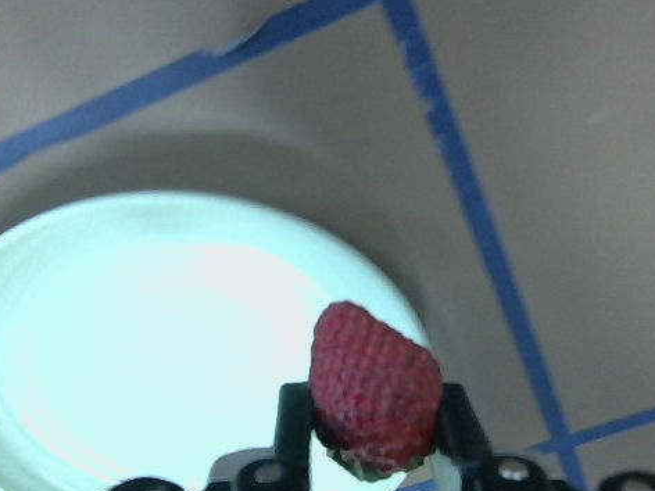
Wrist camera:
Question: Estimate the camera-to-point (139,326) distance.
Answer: 264 millimeters

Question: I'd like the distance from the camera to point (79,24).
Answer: 210 millimeters

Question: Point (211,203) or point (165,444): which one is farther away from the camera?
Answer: point (165,444)

